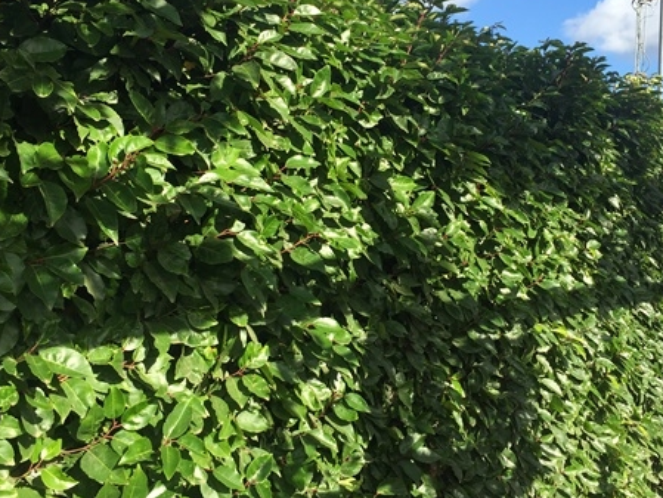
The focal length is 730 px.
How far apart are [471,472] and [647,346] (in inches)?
92.9

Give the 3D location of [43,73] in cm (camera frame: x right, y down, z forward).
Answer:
(-63, -39, 162)

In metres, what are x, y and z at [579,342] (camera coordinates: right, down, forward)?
(1.24, 0.46, 3.65)

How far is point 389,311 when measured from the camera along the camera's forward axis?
2650mm

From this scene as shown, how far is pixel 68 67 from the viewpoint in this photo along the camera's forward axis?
1770mm

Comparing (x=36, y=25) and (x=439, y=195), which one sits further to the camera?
(x=439, y=195)

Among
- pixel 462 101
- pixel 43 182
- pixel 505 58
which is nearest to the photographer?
pixel 43 182

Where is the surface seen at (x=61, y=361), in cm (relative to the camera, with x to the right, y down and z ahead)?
(-60, 25, 165)

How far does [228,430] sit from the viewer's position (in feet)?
6.55

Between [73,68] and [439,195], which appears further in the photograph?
[439,195]

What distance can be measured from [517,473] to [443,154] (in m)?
1.45

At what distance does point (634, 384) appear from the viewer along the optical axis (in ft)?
14.7

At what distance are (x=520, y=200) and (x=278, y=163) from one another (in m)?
1.52

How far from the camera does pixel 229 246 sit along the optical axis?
191 cm

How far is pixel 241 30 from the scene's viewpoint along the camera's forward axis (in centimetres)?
205

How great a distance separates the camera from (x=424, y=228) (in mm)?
2714

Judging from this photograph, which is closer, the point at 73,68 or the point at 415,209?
the point at 73,68

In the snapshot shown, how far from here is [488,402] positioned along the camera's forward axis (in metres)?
3.09

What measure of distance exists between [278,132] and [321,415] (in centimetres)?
90

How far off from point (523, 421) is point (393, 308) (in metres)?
1.02

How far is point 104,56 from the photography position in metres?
1.78

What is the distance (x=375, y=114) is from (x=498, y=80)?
104cm

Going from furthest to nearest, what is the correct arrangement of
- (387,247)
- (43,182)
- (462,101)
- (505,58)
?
1. (505,58)
2. (462,101)
3. (387,247)
4. (43,182)
